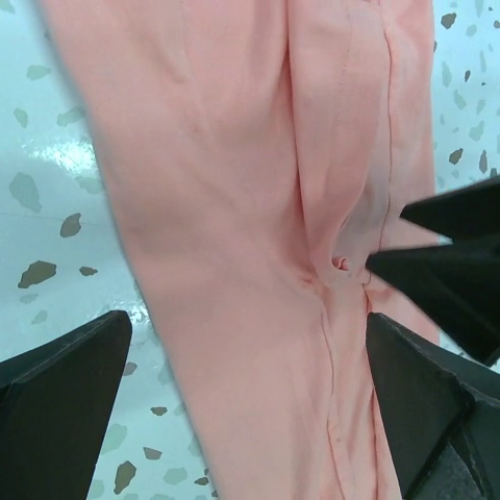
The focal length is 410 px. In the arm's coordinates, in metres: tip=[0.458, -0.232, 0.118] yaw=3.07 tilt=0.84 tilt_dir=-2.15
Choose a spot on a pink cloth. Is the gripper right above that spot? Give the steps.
Pink cloth: pixel (260, 127)
Going straight down, the gripper lands at: (170, 274)
Offset right in the picture ≈ 0.059 m
Offset up in the picture ≈ 0.087 m
Picture right, in the arm's axes = (cos(yaw), sin(yaw)) = (cos(3.07), sin(3.07)) = (-0.997, 0.072)
Picture up, in the arm's axes = (-sin(yaw), cos(yaw)) = (-0.072, -0.997)
Move = offset right · picture right + offset up · picture up = 0.059 · (-0.997, 0.072) + 0.087 · (-0.072, -0.997) = (-0.065, -0.082) m
Goal = tip + move = (0.458, -0.232) + (-0.065, -0.082) = (0.393, -0.314) m
Length of the move = √((-0.065)² + (-0.082)²) = 0.105 m
Lined up (within 0.02 m)? 0.105 ≥ 0.02, so no
